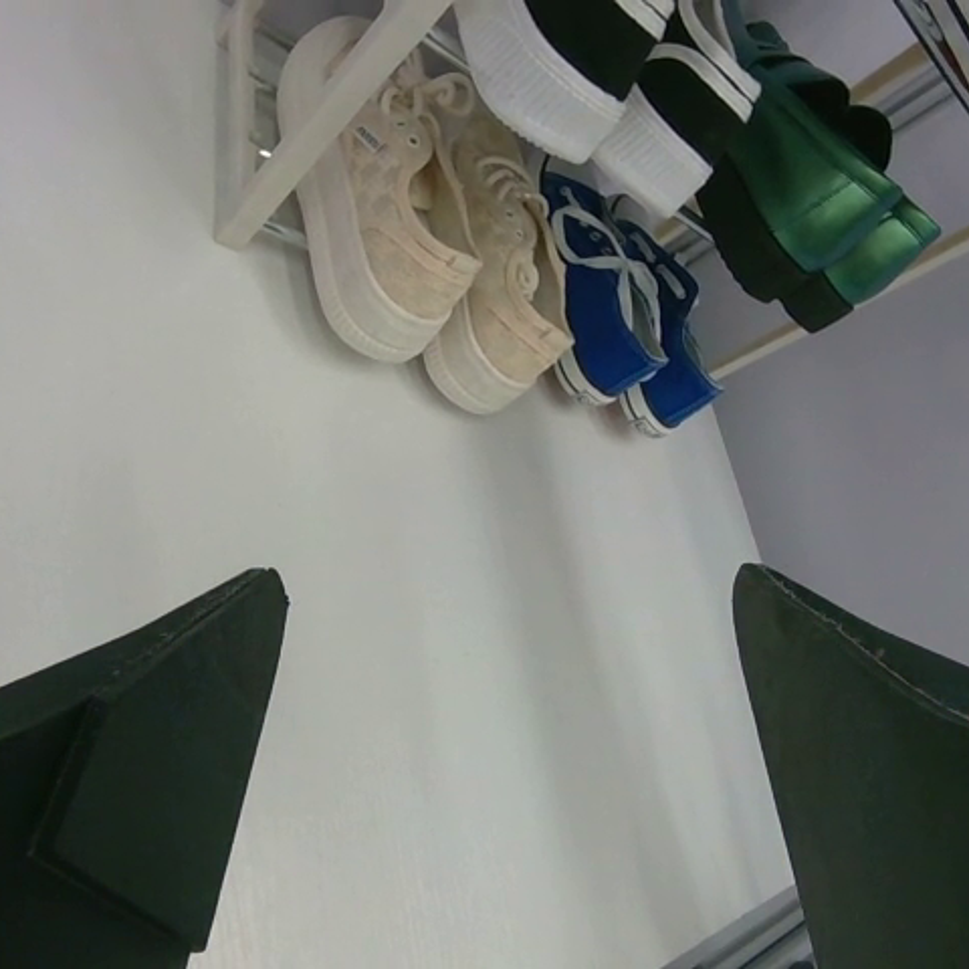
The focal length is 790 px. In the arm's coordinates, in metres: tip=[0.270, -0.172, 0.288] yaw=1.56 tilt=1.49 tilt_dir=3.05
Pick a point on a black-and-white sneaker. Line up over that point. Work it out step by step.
Black-and-white sneaker: pixel (695, 95)
Where the gripper would land: (51, 803)
Offset right in the picture ≈ 0.128 m
Offset up in the picture ≈ 0.318 m
Picture right, in the arm's axes = (cos(yaw), sin(yaw)) = (cos(1.56), sin(1.56)) = (0.011, 1.000)
Picture up, in the arm's axes = (-sin(yaw), cos(yaw)) = (-1.000, 0.011)
Move = offset right × picture right + offset up × picture up = 0.128 × (0.011, 1.000) + 0.318 × (-1.000, 0.011) = (-0.317, 0.131) m
Goal = tip + move = (0.270, -0.172) + (-0.317, 0.131) = (-0.047, -0.041) m
Length of the move = √((-0.317)² + 0.131²) = 0.343 m
Already lined up (within 0.02 m)? 0.343 ≥ 0.02, so no
